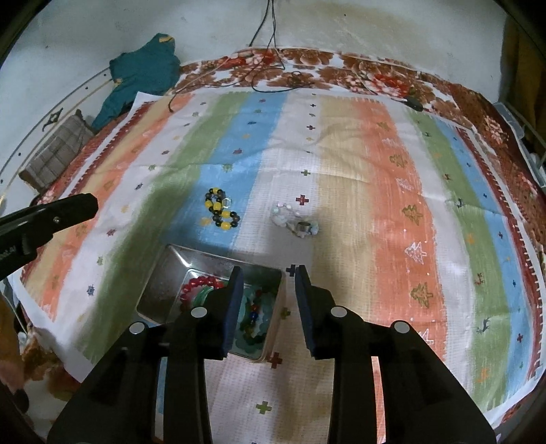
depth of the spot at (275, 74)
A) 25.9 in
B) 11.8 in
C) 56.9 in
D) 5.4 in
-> A
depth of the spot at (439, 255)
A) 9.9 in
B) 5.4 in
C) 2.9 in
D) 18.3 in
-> A
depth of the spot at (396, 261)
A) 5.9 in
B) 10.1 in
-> B
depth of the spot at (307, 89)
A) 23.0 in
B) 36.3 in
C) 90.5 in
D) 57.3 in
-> A
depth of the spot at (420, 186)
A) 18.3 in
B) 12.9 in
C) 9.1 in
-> B
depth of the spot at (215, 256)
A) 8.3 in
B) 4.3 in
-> A
